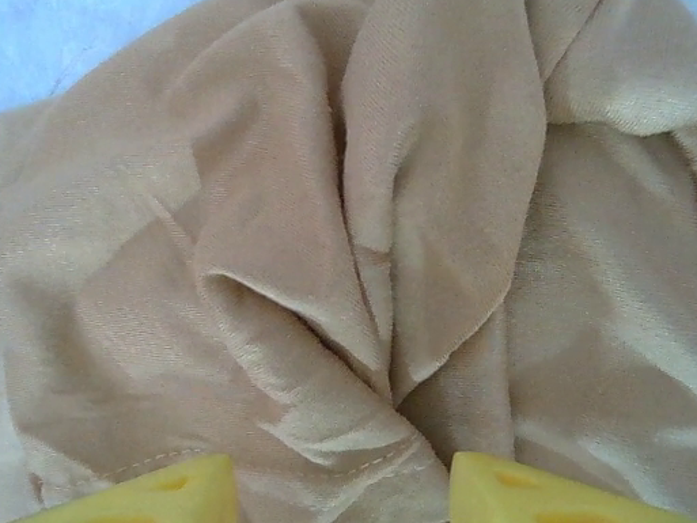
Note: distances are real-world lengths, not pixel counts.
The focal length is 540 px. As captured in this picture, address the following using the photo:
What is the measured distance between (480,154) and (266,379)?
0.055 meters

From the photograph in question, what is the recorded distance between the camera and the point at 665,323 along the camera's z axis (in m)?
0.094

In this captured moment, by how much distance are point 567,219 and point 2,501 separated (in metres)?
0.185

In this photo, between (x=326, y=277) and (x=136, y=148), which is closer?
(x=326, y=277)

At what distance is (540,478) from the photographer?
0.078 meters

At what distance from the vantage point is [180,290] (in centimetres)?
11.6

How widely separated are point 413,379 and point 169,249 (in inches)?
2.37

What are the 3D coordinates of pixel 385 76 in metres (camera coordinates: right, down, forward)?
(0.006, -0.031, 0.092)

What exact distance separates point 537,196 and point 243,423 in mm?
77

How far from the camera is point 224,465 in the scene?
0.085 meters

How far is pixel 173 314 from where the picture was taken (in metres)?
0.116

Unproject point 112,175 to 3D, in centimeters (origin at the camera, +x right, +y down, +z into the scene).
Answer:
(-5.2, -1.9, 11.7)

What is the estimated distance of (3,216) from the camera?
0.123m

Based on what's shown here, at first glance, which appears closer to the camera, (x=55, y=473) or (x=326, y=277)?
(x=326, y=277)

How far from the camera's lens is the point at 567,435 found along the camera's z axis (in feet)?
0.333

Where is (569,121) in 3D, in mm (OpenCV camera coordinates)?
(39, -24, 95)

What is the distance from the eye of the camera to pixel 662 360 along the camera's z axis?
9.4 centimetres

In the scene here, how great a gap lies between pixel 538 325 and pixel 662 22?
0.178 feet

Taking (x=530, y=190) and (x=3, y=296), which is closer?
(x=530, y=190)

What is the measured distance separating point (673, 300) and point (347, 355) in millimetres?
57

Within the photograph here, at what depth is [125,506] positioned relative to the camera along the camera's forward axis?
70 millimetres
